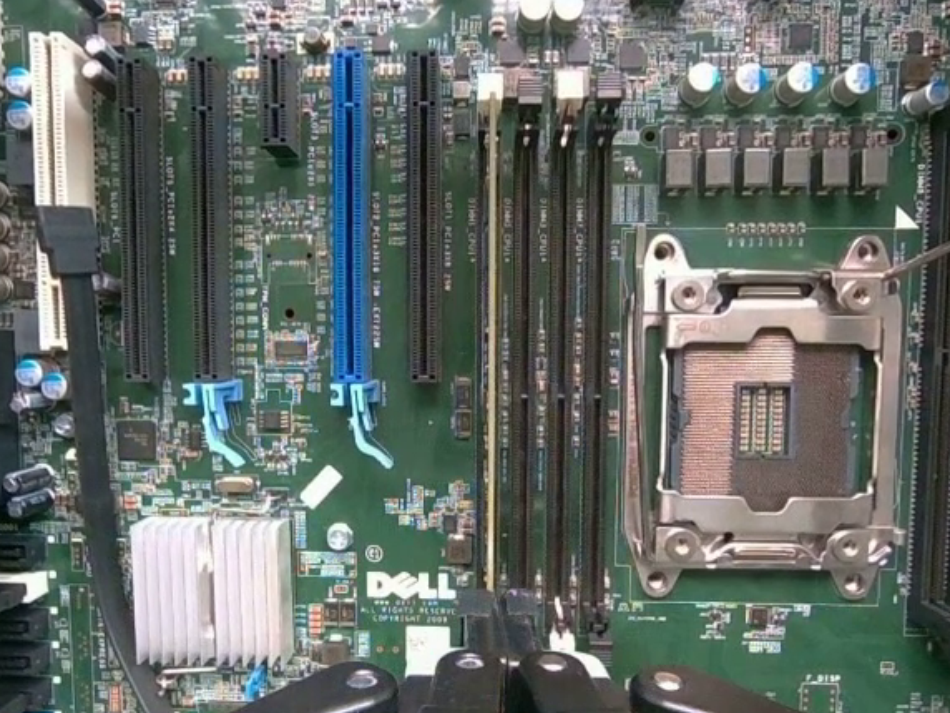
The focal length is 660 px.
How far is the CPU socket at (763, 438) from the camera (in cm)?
18.7
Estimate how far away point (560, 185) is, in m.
0.18
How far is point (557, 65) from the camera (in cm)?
18.4
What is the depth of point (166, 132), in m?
0.19
